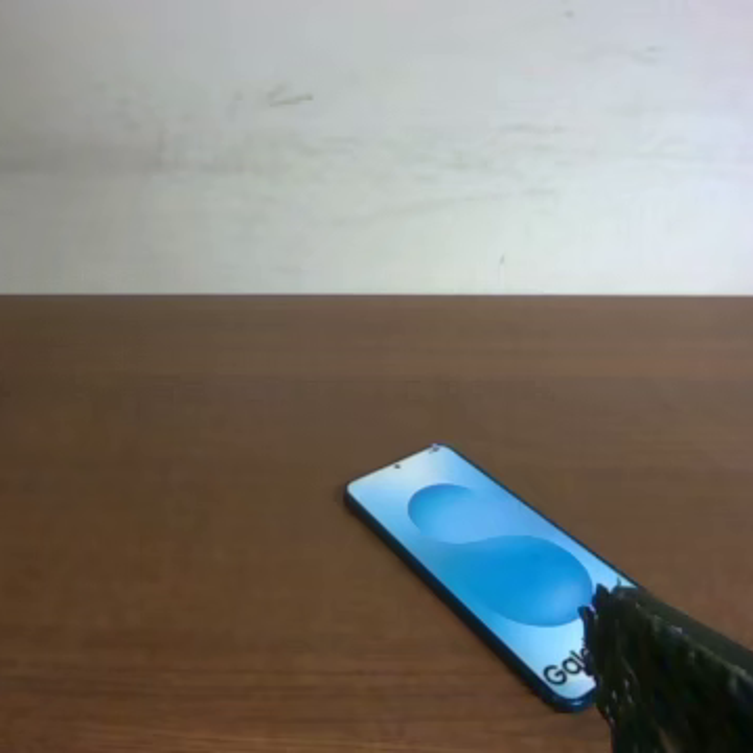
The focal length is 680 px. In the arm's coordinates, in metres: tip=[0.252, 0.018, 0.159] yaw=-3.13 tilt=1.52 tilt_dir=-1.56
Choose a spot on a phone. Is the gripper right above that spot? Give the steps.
Phone: pixel (507, 567)
Where the gripper would land: below the image
Gap right in the image ≈ 0.099 m
Gap up in the image ≈ 0.173 m
Image right, in the arm's axes = (cos(yaw), sin(yaw)) = (cos(-3.13), sin(-3.13)) = (-1.000, -0.012)
Image up, in the arm's axes = (-sin(yaw), cos(yaw)) = (0.012, -1.000)
Move = gap right · image right + gap up · image up = 0.099 · (-1.000, -0.012) + 0.173 · (0.012, -1.000) = (-0.097, -0.174) m
Target = tip + move = (0.252, 0.018) + (-0.097, -0.174) = (0.155, -0.156) m
Length of the move = √((-0.097)² + (-0.174)²) = 0.199 m
Lined up (within 0.02 m)? 0.199 ≥ 0.02, so no
